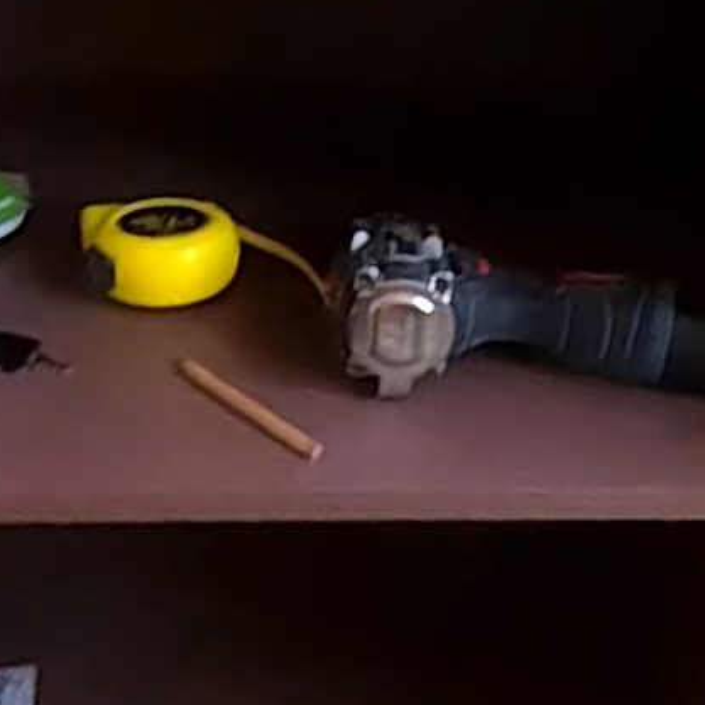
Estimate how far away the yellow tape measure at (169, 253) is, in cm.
64.5
